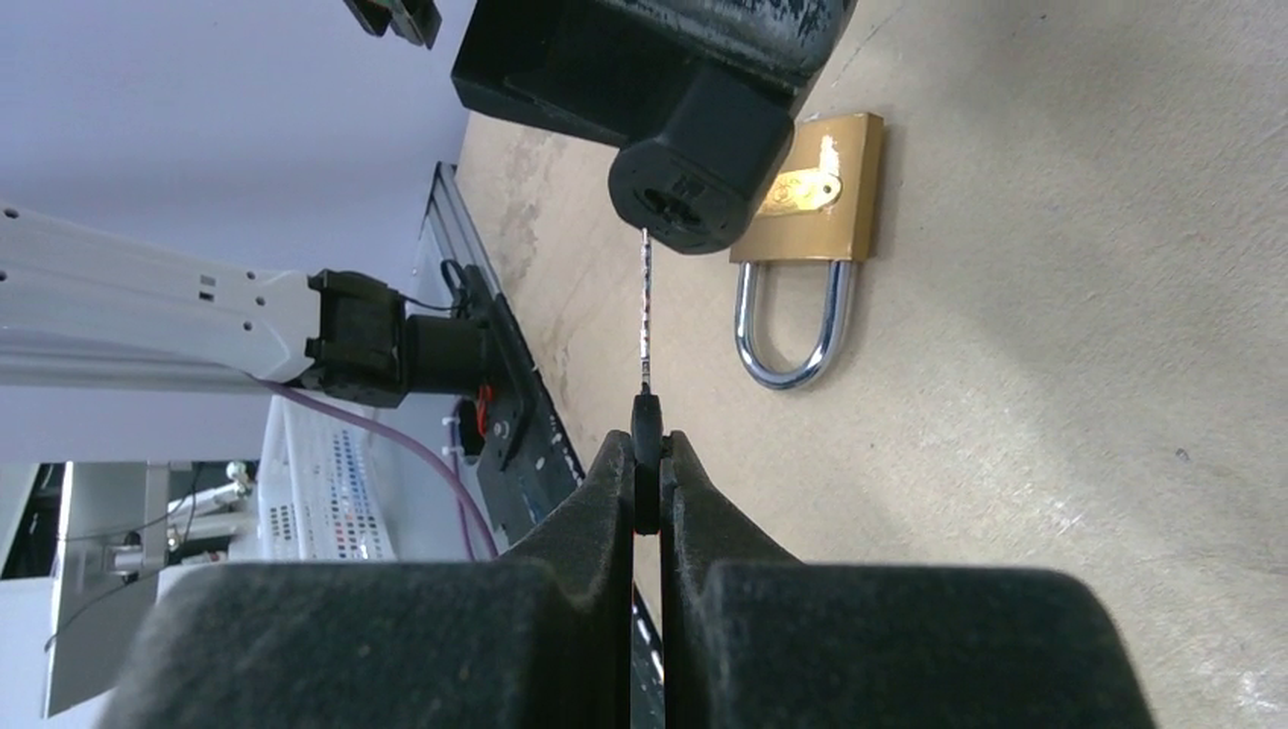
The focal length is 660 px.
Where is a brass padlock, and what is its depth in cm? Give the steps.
Location: (811, 227)
Opposite edges: (758, 382), (842, 117)
Apparent size = sqrt((842 - 758)^2 + (382 - 117)^2) = 278 px
Physical size ≈ 10.1 cm
Depth = focal length * physical size / apparent size = 660 * 10.1 / 278 = 24.0 cm
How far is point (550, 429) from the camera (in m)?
0.447
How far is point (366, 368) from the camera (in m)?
0.458
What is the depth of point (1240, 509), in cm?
14.5
